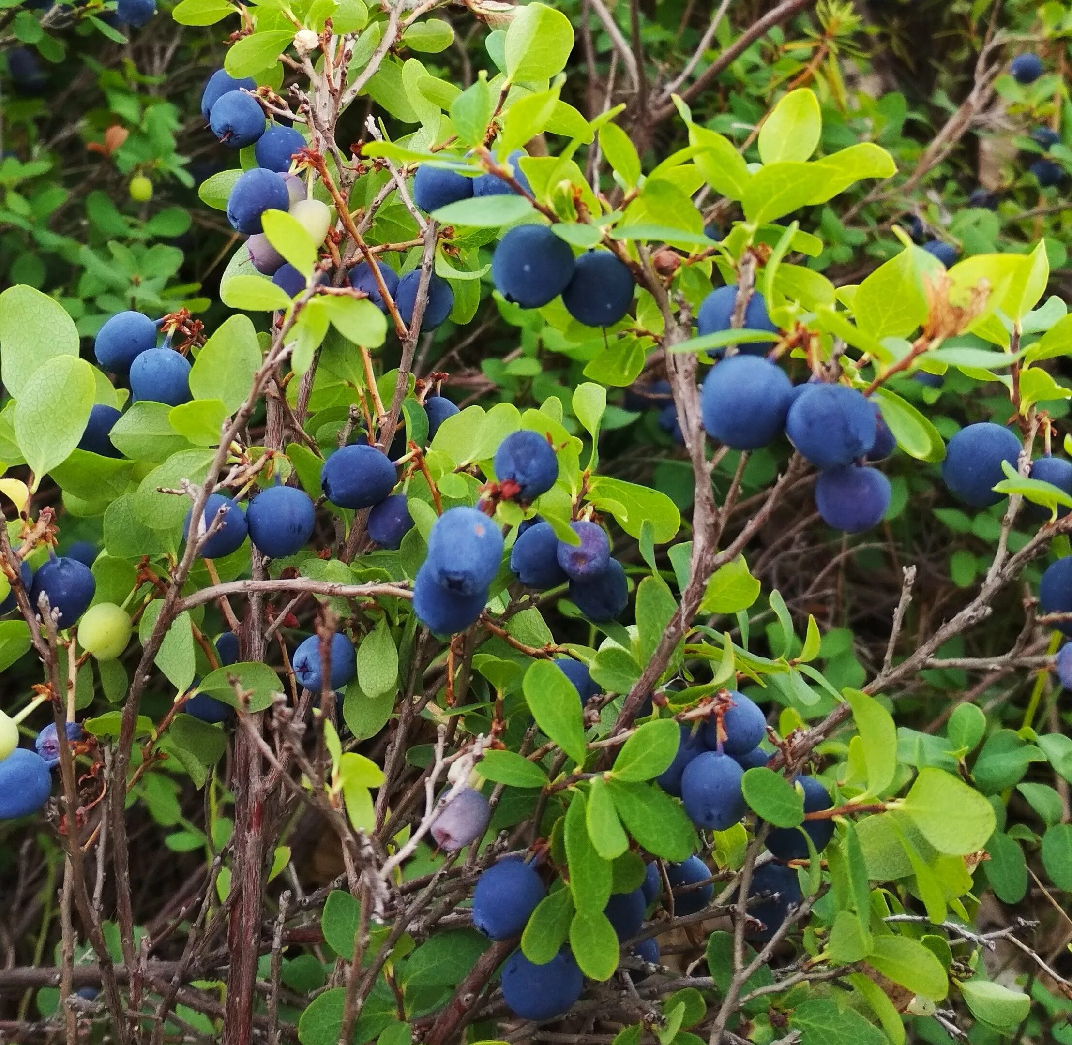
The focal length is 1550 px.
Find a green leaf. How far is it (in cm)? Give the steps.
Pixel: (52, 411)
Opposite edges: (33, 488), (72, 356)
Size in the image = √((72 − 33)² + (488 − 356)²) = 138 px
Real size ≈ 1.8 cm
Depth = focal length × real size / size in the image = 1550 × 1.8 / 138 = 20.2 cm
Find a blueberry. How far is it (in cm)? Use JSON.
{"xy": [745, 401], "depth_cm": 16.9}
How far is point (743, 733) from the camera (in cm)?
20.1
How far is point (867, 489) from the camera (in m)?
0.174
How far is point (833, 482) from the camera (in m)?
0.175
